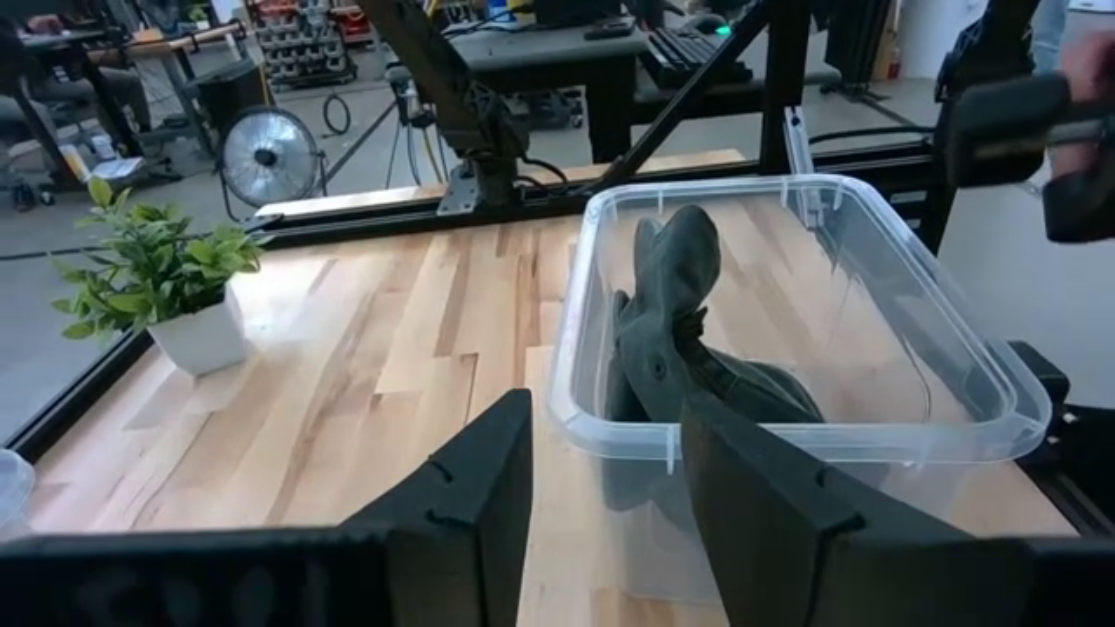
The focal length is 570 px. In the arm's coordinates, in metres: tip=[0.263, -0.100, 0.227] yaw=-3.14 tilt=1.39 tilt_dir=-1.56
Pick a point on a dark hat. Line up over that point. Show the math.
Dark hat: at (687, 331)
Spot straight below the gripper: below the picture
Offset right in the picture ≈ 0.046 m
Offset up in the picture ≈ 0.147 m
Picture right, in the arm's axes = (cos(yaw), sin(yaw)) = (cos(-3.14), sin(-3.14)) = (-1.000, -0.002)
Picture up, in the arm's axes = (-sin(yaw), cos(yaw)) = (0.002, -1.000)
Move = offset right · picture right + offset up · picture up = 0.046 · (-1.000, -0.002) + 0.147 · (0.002, -1.000) = (-0.046, -0.147) m
Goal = tip + move = (0.263, -0.100) + (-0.046, -0.147) = (0.217, -0.247) m
Distance to move = √((-0.046)² + (-0.147)²) = 0.154 m
Lined up before the move (within 0.02 m)? 0.154 ≥ 0.02, so no
